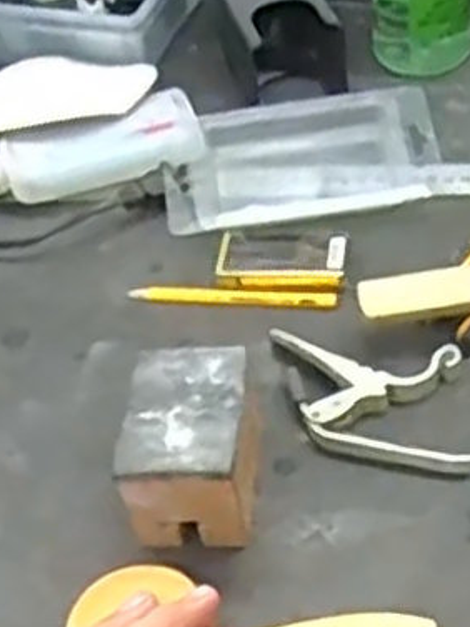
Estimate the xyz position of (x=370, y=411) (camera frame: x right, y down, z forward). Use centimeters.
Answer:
(6.5, 4.7, 54.7)

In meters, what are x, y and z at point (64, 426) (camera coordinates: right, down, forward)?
(-0.082, 0.055, 0.559)

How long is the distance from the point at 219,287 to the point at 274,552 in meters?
0.174

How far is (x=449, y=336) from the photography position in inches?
22.53

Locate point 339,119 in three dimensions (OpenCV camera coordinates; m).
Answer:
(0.061, -0.111, 0.685)

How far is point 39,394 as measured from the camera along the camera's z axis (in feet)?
1.940

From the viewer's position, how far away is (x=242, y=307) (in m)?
0.611

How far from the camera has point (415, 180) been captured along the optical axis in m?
0.665

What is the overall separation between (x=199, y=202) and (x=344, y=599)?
0.877 ft

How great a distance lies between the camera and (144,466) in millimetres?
475

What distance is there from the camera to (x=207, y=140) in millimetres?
688

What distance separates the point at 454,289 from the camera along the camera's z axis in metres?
0.559

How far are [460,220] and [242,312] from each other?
139 millimetres

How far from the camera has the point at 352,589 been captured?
477 mm

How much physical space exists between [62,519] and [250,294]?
16.8cm

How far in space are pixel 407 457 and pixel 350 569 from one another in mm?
64

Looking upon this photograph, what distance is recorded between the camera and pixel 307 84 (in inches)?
29.61
